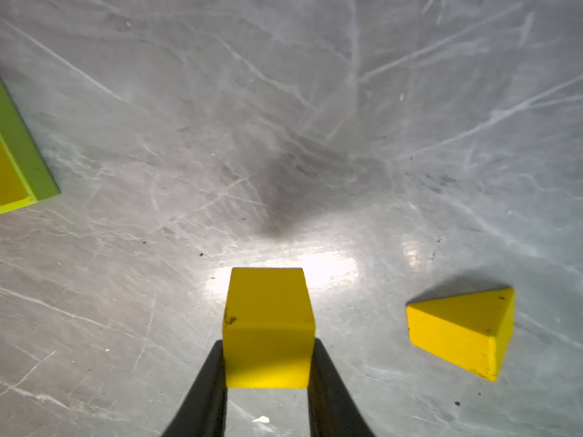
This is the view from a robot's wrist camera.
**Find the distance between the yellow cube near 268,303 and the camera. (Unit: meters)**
It's about 0.086 meters away.

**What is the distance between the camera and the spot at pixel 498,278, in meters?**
Approximately 0.145 meters.

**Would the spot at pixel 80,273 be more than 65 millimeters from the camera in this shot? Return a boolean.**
True

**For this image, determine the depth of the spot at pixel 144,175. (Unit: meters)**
It's about 0.127 meters away.

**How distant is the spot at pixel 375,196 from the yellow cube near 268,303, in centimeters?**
It comes to 7.7 centimeters.

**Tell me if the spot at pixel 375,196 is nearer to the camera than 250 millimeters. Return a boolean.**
True

